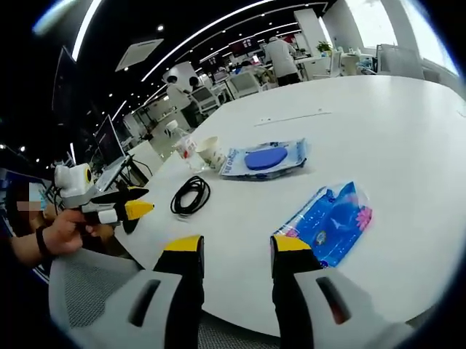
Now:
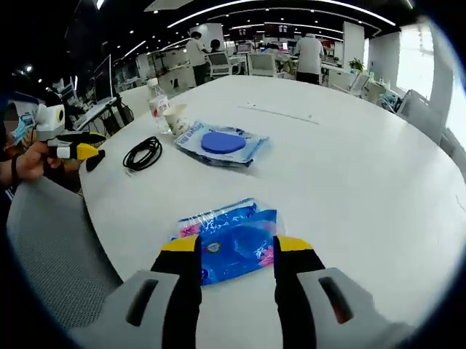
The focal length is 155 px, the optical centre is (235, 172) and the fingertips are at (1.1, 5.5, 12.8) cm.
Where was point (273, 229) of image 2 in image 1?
[356, 199]
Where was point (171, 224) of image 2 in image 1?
[264, 242]
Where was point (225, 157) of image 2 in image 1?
[278, 167]
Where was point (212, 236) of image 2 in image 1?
[318, 228]
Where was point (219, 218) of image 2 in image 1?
[308, 214]
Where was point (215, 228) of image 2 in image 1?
[313, 221]
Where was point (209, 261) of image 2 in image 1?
[320, 250]
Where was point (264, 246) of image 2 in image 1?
[355, 216]
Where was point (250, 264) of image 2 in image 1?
[354, 233]
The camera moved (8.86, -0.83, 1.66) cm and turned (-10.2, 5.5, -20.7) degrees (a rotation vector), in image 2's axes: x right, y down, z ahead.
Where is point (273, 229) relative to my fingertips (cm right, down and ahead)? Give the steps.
Same point in image 1: (356, 199)
Lens distortion: too large to triangulate
Depth ≈ 17.3 cm
Right of the camera ≈ 4.6 cm
Down from the camera ≈ 7.0 cm
Offset = (right, down, depth) - fingertips = (4.6, 7.0, 17.3) - (1.1, 5.5, 12.8) = (3.5, 1.5, 4.5) cm
Is that point where the fingertips would close? no
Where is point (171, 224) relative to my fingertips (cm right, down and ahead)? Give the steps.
Same point in image 1: (264, 242)
Lens distortion: too large to triangulate
Depth ≈ 21.7 cm
Right of the camera ≈ -10.0 cm
Down from the camera ≈ 8.2 cm
Offset = (right, down, depth) - fingertips = (-10.0, 8.2, 21.7) - (1.1, 5.5, 12.8) = (-11.1, 2.7, 8.9) cm
Is that point where the fingertips would close? no
